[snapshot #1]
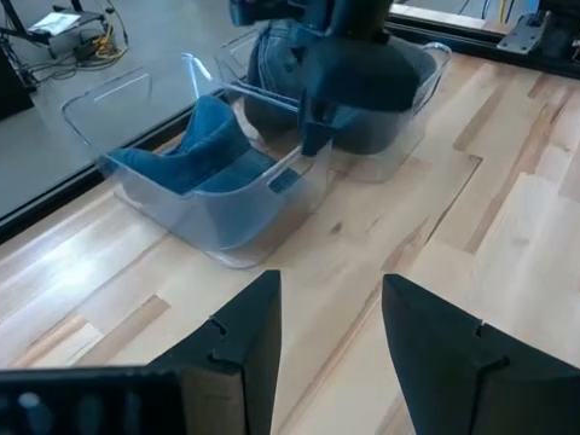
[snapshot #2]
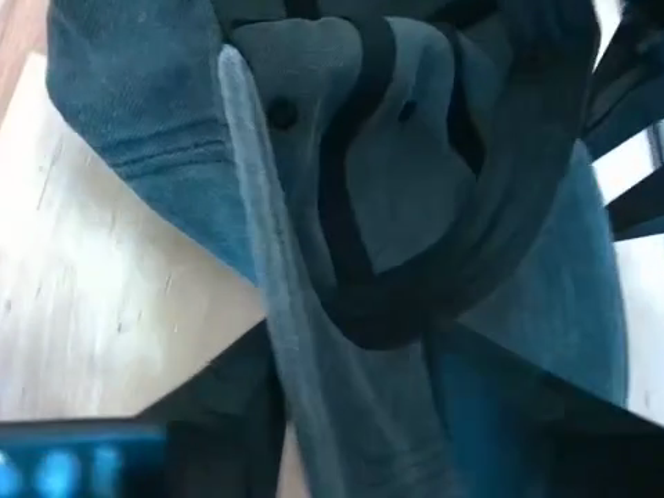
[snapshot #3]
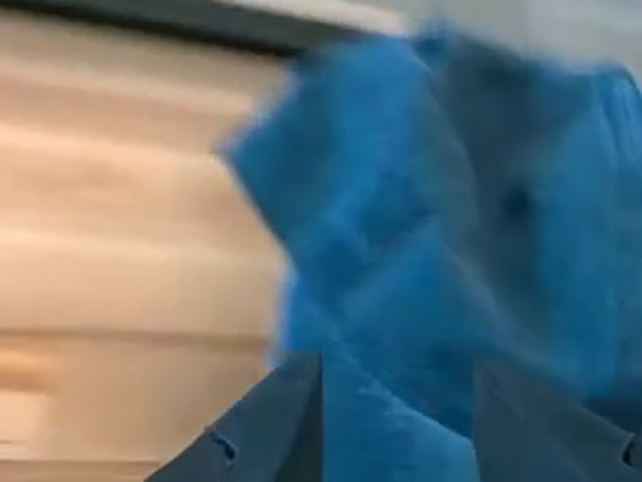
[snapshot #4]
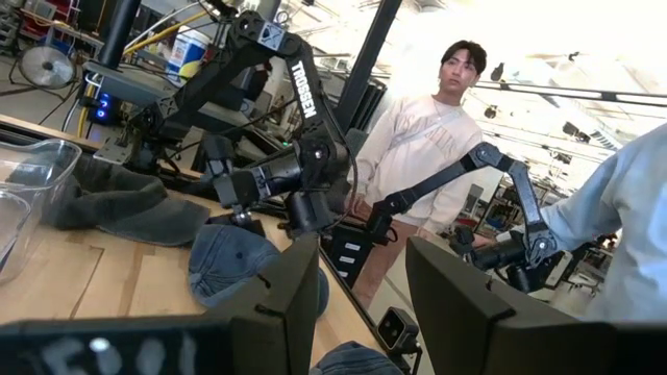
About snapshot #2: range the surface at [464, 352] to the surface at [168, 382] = 8.6 cm
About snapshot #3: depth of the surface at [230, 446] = 7.1 cm
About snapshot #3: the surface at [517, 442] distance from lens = 8.3 cm
